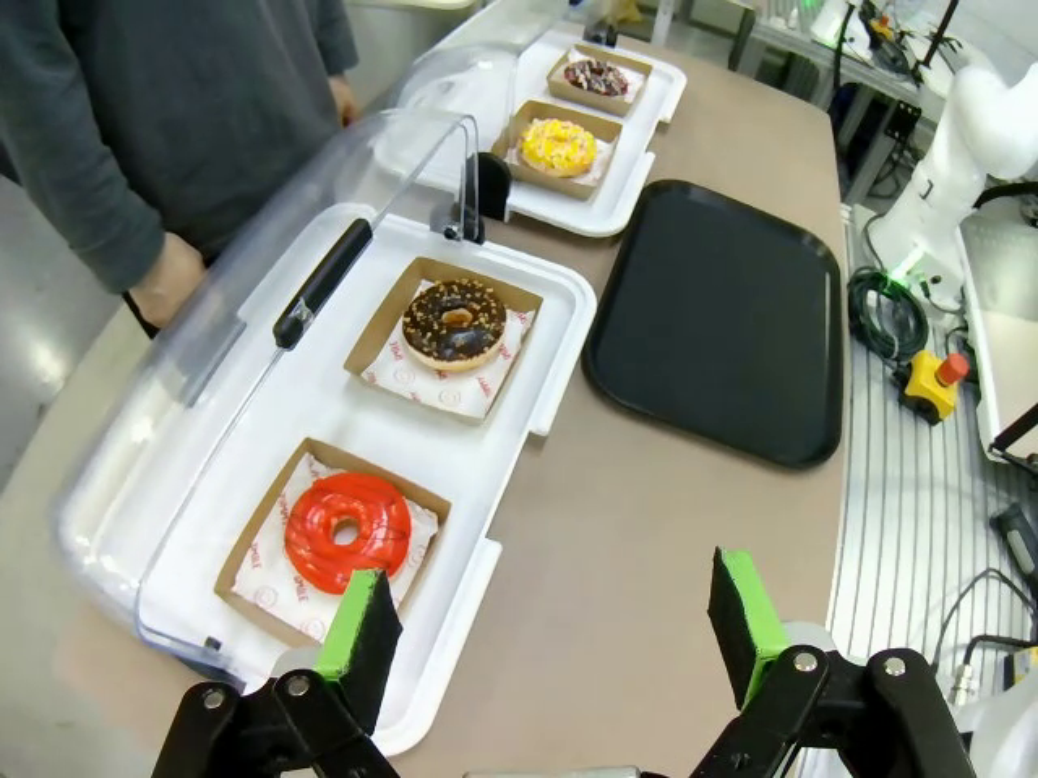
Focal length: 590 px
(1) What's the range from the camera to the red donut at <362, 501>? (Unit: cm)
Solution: Roughly 41.4cm from the viewpoint.
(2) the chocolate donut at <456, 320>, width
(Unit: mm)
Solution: Something like 89mm.
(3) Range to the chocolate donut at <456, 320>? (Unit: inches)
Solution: Roughly 20.3in from the viewpoint.
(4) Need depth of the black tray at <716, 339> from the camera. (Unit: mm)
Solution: 573mm from the camera.
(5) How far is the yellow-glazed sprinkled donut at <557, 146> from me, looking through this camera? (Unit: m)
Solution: About 0.654m from the camera.
